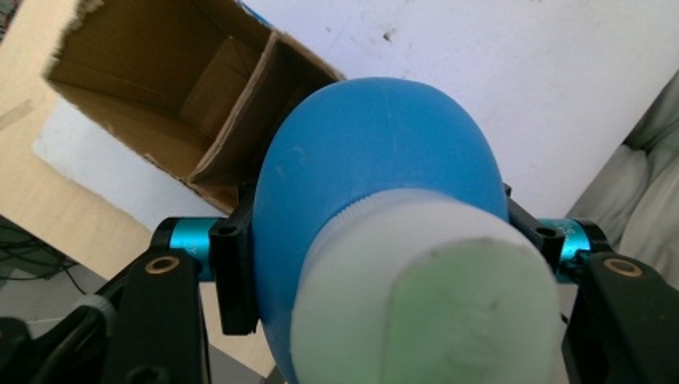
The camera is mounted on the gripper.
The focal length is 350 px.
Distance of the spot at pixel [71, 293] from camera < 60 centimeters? Nope.
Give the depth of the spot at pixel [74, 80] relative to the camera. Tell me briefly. It's about 21.3 centimeters away.
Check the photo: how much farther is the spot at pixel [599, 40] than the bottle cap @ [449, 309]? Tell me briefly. 28.5 centimeters farther.
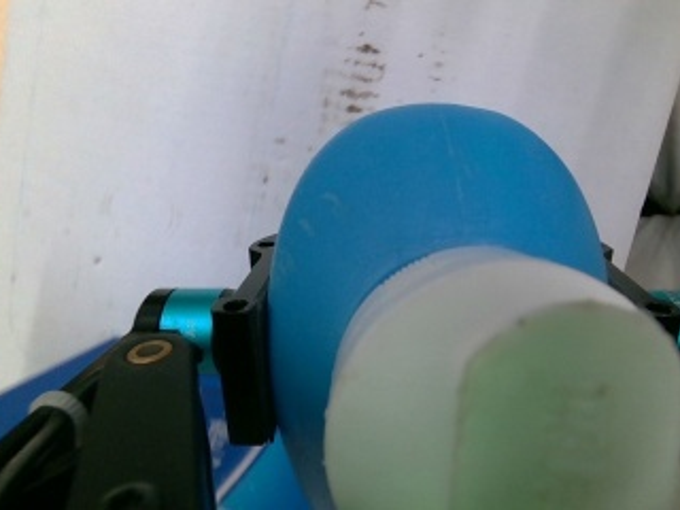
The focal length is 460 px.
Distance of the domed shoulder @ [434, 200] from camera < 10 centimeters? Yep.
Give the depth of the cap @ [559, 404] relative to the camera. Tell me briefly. It's about 5.0 centimeters away.
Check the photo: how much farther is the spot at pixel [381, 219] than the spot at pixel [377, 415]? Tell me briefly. 2.5 centimeters farther.
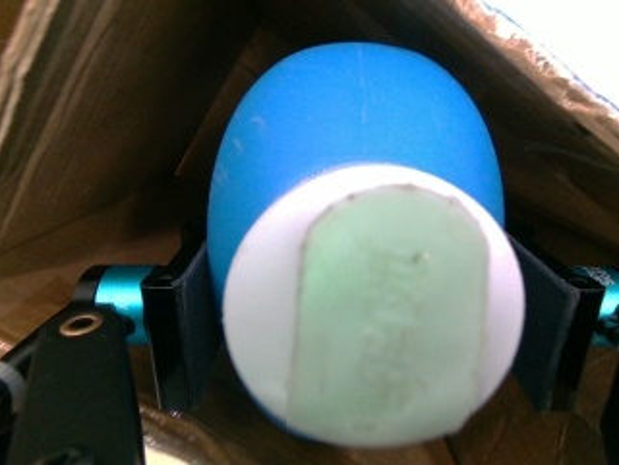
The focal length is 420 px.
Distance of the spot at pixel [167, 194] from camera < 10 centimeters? Nope.
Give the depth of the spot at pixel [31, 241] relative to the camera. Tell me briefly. It's about 10.4 centimeters away.
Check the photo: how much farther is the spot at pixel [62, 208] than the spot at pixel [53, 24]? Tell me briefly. 4.6 centimeters farther.
